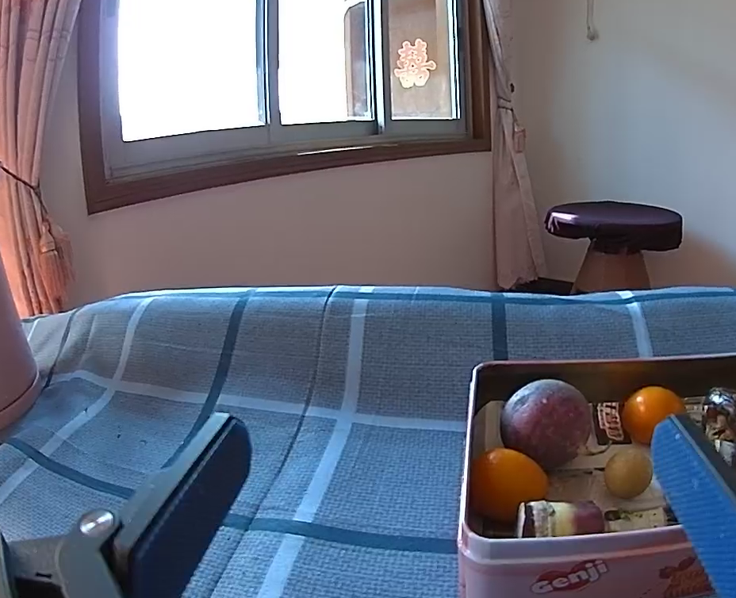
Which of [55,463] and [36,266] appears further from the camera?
[36,266]

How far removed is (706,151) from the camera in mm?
1812

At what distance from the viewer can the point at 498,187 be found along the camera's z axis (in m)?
2.287

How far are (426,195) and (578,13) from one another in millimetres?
1312

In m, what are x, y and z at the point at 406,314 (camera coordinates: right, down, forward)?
(0.029, 0.012, 0.362)

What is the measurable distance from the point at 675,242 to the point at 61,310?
2085 millimetres

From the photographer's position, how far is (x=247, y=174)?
4.389 feet

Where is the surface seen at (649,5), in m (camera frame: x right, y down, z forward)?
(1.314, -1.441, 1.747)

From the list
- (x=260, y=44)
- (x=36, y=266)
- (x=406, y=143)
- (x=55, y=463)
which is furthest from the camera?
(x=406, y=143)

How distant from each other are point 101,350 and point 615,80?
8.017 feet

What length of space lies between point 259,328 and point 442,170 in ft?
5.892

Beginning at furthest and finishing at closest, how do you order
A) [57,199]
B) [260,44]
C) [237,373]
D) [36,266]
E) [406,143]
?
[406,143]
[260,44]
[57,199]
[36,266]
[237,373]

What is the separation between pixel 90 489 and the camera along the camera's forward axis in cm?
25.9

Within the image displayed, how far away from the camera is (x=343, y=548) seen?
0.216 metres

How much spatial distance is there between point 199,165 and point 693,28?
7.247ft

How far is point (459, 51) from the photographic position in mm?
2059

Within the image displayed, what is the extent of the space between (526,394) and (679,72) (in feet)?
7.685

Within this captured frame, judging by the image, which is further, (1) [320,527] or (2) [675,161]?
(2) [675,161]

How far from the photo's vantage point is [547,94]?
2.261 m

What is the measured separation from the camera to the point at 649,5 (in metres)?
1.747

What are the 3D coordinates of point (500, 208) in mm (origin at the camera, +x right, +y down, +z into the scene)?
(651, -446, 2308)

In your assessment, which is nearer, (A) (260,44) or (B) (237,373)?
(B) (237,373)

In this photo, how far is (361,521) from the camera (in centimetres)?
23.4
